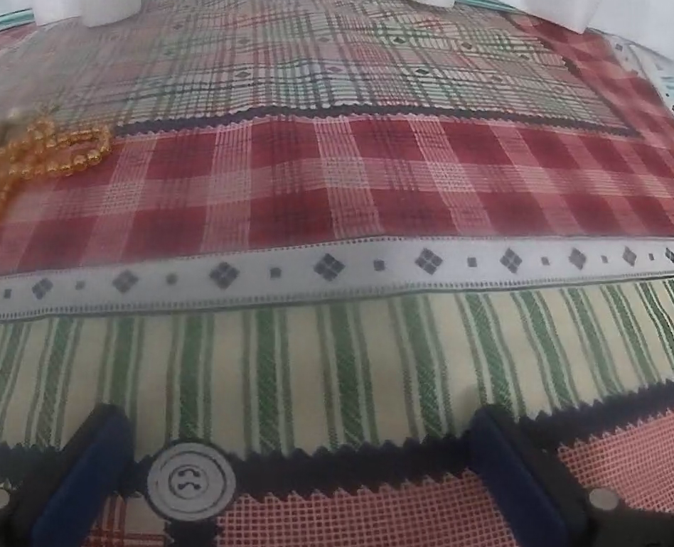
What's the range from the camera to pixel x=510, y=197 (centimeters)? The depth is 17.5 centimeters.
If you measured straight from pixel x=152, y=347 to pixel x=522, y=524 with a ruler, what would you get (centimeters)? Somewhere around 10.9 centimeters.
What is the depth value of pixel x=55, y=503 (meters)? About 0.061 meters from the camera.
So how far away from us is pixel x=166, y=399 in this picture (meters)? About 0.111 meters.
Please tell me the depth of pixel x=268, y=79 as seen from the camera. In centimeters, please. Its depth is about 22.8 centimeters.
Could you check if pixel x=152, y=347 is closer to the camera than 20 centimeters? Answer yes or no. yes
